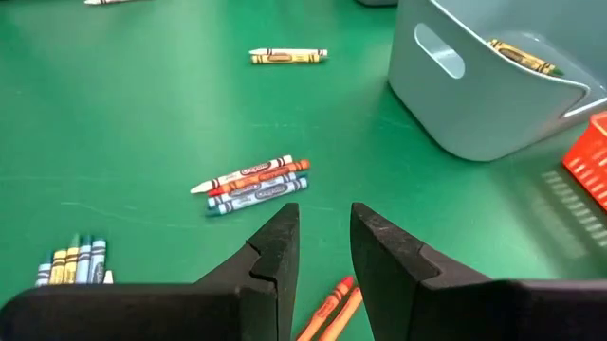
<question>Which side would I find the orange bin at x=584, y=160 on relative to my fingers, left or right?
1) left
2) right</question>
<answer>2</answer>
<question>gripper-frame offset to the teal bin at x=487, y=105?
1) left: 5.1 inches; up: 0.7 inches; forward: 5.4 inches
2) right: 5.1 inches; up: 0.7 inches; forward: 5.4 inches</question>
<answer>2</answer>
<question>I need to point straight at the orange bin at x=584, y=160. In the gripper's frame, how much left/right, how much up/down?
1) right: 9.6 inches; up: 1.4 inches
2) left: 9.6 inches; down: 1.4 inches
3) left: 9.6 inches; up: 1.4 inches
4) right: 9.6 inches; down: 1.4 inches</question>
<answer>4</answer>
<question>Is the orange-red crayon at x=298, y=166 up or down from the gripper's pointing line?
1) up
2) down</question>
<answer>2</answer>
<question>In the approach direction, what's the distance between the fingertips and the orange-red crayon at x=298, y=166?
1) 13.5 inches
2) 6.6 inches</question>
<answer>2</answer>
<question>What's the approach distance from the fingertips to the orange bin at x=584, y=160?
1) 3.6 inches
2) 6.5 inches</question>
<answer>2</answer>
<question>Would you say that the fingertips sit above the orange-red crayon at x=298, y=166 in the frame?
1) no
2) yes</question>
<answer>1</answer>
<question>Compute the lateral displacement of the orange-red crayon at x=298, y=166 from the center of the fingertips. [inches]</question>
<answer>Left: 0.6 inches.</answer>
